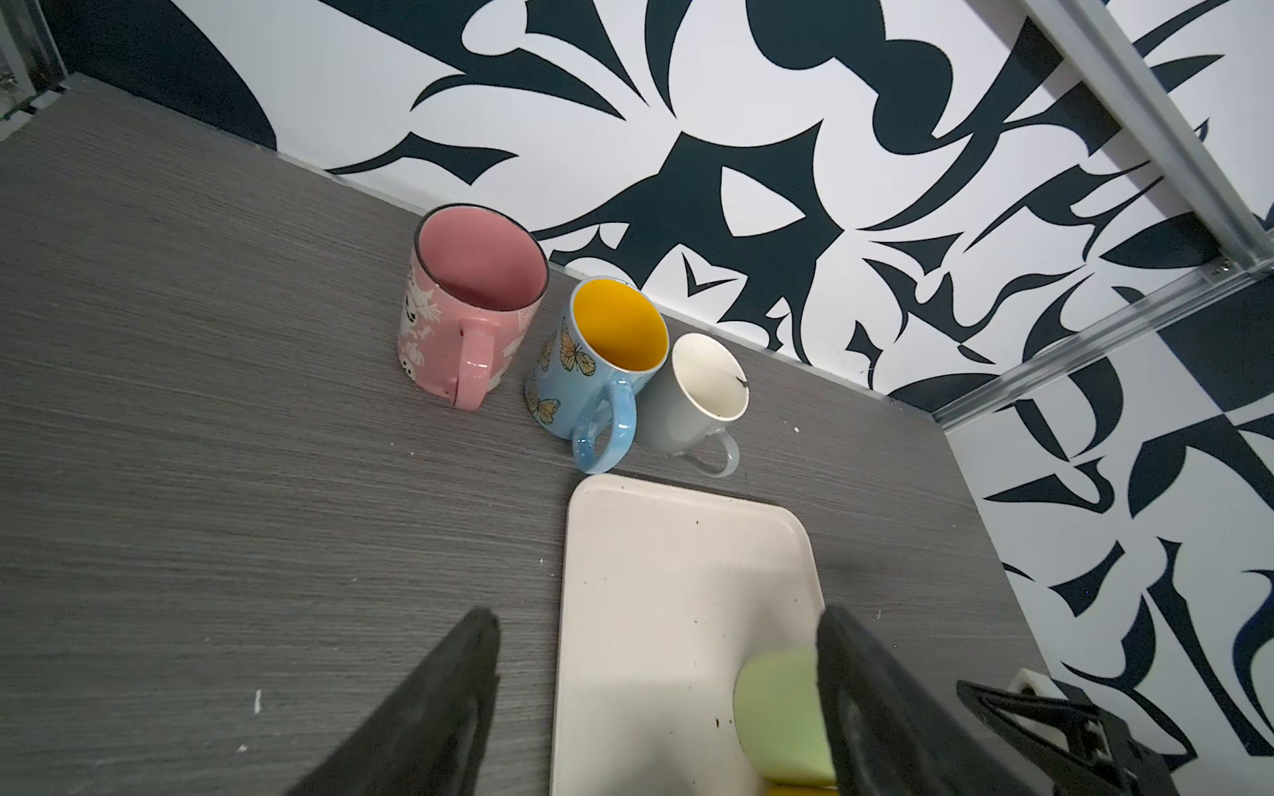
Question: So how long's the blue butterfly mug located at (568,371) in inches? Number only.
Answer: 5.1

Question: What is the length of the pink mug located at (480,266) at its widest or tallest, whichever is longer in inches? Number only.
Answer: 5.3

